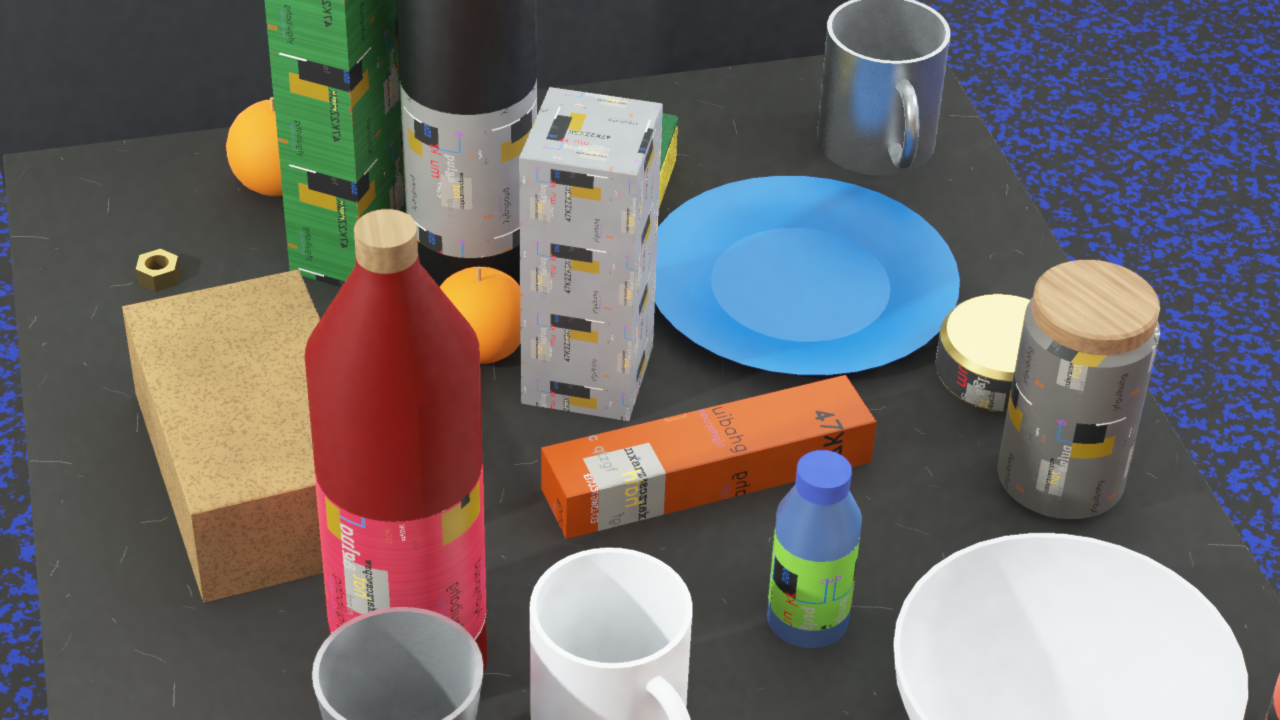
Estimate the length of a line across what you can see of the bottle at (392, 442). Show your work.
Physical size ≈ 8.6 cm
Edges: (312, 445), (481, 440)
Size in the image = √((481 - 312)² + (445 - 440)²) = 169 px
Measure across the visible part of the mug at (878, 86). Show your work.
Physical size ≈ 8.5 cm
Edges: (822, 81), (941, 92)
Size in the image = √((941 - 822)² + (92 - 81)²) = 120 px
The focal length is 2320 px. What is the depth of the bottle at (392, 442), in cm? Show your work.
Depth = focal length × physical size / size in the image = 2320 × 8.6 / 169 = 118.1 cm
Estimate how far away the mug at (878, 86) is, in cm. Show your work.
Depth = focal length × physical size / size in the image = 2320 × 8.5 / 120 = 164.3 cm
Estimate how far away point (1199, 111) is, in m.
3.14
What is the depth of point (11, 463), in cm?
256.7
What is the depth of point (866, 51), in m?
1.71
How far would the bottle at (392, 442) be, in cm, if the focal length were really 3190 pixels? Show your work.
Depth = focal length × physical size / size in the image = 3190 × 8.6 / 169 = 162.3 cm
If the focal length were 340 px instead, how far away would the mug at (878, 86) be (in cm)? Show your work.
Depth = focal length × physical size / size in the image = 340 × 8.5 / 120 = 24.1 cm
